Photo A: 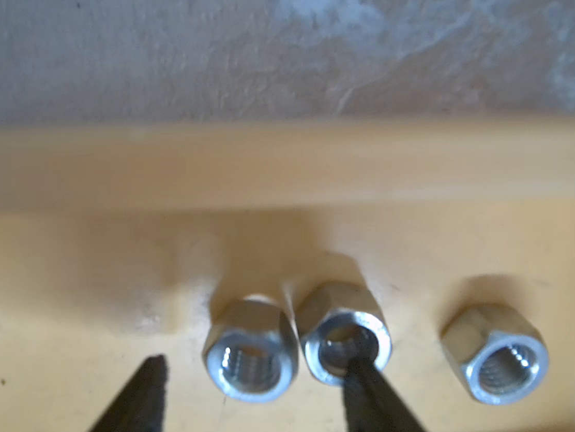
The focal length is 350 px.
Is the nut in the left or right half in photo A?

Right.

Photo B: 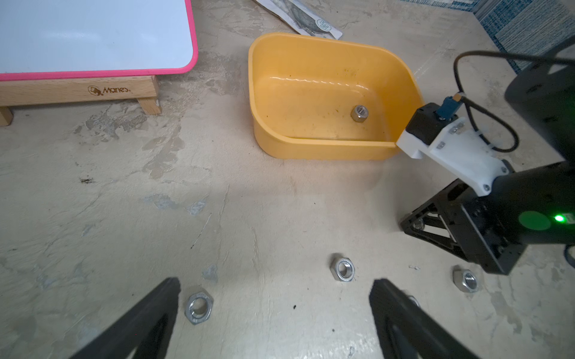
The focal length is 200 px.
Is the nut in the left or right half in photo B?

Right.

